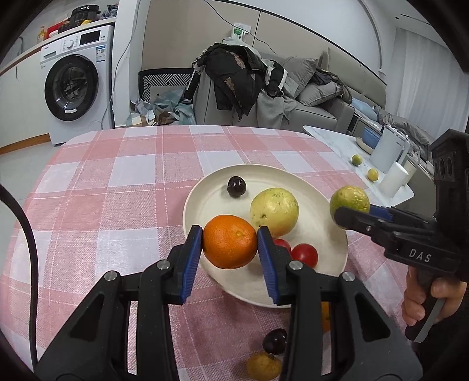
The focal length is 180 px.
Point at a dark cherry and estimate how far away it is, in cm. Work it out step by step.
Pixel: (236, 186)
Edge pixels: (230, 178), (242, 195)
Apparent span = √((242 − 230)² + (195 − 178)²) = 21 px
Physical span ≈ 2.6 cm
Distance from the camera = focal length × physical span ÷ apparent span = 180 × 2.6 ÷ 21 = 22.3 cm
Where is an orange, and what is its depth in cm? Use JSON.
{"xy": [230, 242], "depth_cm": 10.9}
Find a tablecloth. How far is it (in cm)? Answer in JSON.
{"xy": [117, 205], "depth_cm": 19.3}
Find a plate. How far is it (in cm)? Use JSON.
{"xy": [337, 258], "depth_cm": 16.8}
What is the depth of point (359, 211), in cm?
13.2
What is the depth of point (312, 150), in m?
0.416
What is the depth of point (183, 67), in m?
1.368
